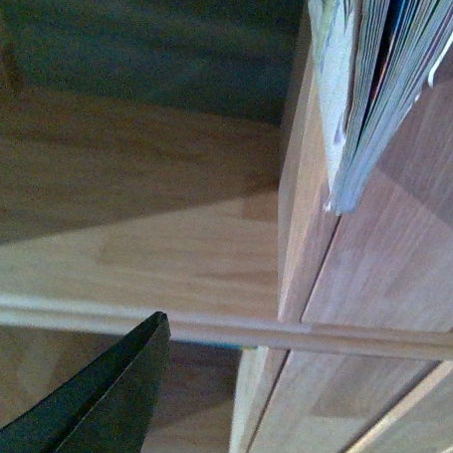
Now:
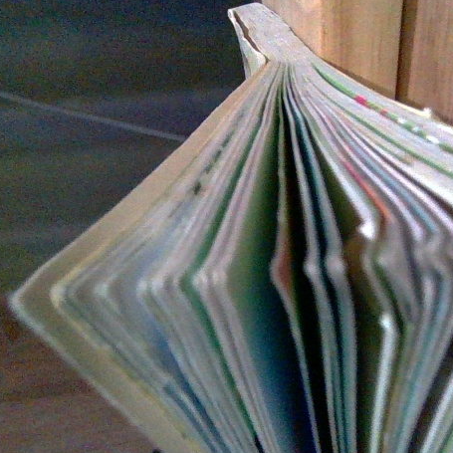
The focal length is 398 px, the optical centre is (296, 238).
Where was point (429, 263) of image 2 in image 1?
out of view
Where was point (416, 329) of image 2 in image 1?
moved
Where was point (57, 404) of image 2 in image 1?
[65, 157]
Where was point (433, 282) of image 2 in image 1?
out of view
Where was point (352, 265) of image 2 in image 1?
out of view
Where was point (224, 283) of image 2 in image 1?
out of view
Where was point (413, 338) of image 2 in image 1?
moved
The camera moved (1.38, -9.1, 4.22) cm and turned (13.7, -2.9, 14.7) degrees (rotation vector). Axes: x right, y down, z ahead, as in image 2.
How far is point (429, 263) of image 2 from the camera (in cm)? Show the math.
Same point in image 1: out of view, so can't triangulate
Depth ≈ 5.5 cm
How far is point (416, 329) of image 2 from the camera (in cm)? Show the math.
Same point in image 1: it moved, so can't triangulate
Depth ≈ 5.9 cm
